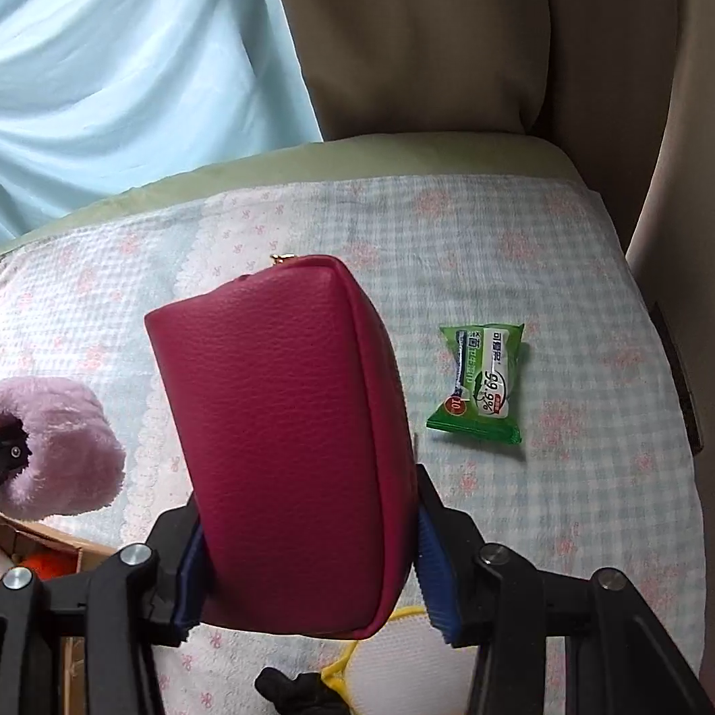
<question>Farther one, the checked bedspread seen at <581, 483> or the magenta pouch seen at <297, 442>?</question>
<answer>checked bedspread</answer>
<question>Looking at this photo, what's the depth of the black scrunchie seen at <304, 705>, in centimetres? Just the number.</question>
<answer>22.3</answer>
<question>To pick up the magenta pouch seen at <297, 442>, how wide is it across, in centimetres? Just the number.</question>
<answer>5.2</answer>
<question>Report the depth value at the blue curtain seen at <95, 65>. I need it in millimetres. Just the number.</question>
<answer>625</answer>
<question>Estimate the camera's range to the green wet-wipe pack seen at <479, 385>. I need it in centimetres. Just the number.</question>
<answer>29.9</answer>
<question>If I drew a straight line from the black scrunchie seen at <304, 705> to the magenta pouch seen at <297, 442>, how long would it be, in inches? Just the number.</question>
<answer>10.3</answer>
